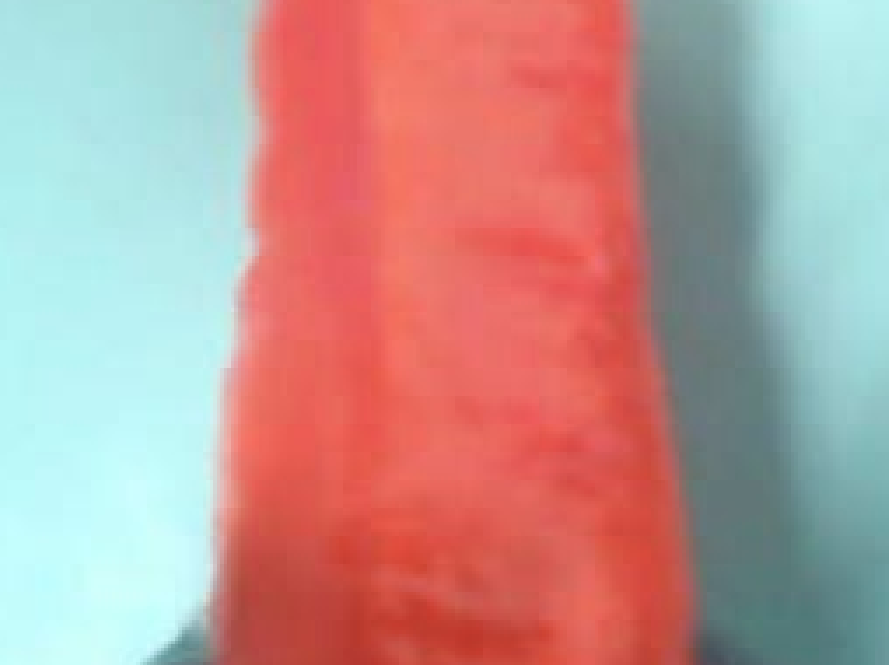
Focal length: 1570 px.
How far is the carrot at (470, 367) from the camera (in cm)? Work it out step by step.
Real size ≈ 3.1 cm
Endpoints: (232, 367), (659, 367)
Size in pixels = 659 - 232 = 427 px
Depth = focal length · real size / size in pixels = 1570 · 3.1 / 427 = 11.4 cm
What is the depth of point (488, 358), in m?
0.107
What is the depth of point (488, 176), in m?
0.111
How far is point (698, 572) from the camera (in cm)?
13.9
